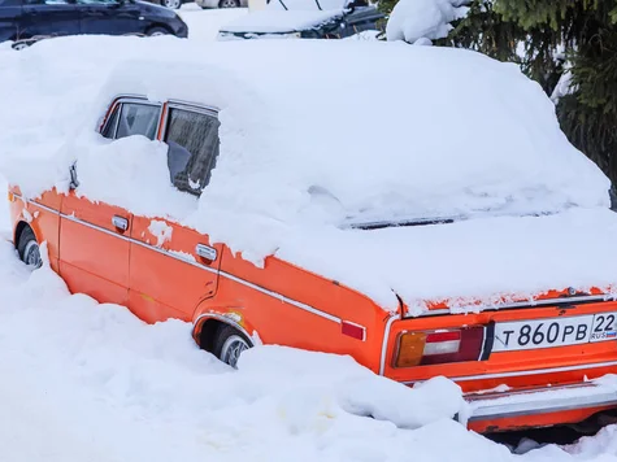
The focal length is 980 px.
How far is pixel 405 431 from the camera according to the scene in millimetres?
3761

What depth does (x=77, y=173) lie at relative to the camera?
5817mm

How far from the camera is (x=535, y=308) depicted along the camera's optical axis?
405 centimetres

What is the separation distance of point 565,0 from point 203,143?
2.77 meters

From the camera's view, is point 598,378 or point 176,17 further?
point 176,17

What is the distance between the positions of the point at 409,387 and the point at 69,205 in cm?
277

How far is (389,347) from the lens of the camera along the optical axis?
12.6 feet

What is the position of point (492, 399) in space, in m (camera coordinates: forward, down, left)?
(3.93, 0.68, -0.75)

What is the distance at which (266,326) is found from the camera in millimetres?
4323

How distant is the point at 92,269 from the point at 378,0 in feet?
12.1

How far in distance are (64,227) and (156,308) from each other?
115cm

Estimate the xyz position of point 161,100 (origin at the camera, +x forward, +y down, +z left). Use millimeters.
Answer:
(5348, -714, 803)

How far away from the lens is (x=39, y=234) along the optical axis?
20.6 ft

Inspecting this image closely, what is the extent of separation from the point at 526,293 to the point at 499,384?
40 cm

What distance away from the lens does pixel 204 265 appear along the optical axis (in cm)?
471

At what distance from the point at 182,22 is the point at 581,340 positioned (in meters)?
14.2

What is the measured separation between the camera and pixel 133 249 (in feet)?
17.2

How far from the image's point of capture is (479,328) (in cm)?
398

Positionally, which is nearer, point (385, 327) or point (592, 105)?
point (385, 327)

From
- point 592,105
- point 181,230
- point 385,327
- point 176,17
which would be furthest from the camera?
point 176,17

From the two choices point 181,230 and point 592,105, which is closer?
point 181,230

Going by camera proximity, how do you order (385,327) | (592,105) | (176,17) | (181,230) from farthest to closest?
1. (176,17)
2. (592,105)
3. (181,230)
4. (385,327)

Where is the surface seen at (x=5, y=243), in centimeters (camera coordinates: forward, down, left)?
(682, 9, 211)
